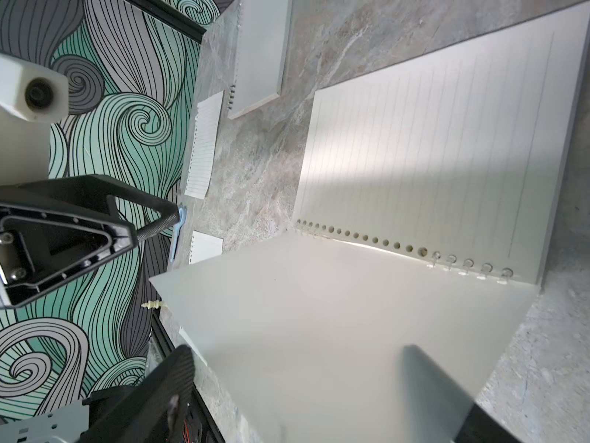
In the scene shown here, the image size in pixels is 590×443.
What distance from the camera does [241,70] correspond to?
418mm

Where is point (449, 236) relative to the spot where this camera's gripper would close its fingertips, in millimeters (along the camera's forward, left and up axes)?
(80, -109, 40)

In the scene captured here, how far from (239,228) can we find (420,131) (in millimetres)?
274

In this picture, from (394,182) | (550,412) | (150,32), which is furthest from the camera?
(150,32)

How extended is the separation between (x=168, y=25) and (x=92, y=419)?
0.781 meters

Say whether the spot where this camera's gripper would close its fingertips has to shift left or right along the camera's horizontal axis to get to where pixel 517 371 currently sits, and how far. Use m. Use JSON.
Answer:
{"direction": "right", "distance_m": 0.128}

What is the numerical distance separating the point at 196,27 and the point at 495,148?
0.748 metres

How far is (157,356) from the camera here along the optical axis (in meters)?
0.626

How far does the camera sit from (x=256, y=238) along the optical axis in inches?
13.68

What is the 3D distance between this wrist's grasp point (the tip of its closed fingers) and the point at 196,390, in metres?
0.453

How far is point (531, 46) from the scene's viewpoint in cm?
15.4

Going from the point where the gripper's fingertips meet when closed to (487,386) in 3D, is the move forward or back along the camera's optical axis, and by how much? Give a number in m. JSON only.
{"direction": "forward", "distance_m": 0.057}

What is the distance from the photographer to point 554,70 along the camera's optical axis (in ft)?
0.477

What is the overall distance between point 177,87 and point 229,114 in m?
0.347

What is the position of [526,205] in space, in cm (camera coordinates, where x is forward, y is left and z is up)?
(14.9, -13.6, 0.9)

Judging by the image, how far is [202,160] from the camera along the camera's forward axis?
0.534 m

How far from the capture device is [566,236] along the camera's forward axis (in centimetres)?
13.6

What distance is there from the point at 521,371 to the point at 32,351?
33.44 inches

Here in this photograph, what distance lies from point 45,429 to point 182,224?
36.8 centimetres

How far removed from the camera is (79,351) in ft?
1.996

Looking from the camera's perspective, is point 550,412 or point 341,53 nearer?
point 550,412

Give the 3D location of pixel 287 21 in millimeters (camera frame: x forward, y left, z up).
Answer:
(339, 10, 255)

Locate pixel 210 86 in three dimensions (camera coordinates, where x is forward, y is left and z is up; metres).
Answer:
(0.543, 0.187, 0.277)

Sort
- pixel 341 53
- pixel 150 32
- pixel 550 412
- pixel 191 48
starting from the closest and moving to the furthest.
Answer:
pixel 550 412 < pixel 341 53 < pixel 150 32 < pixel 191 48

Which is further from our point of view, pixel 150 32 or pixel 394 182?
pixel 150 32

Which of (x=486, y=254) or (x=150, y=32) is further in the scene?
(x=150, y=32)

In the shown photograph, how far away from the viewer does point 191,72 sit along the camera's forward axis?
673 millimetres
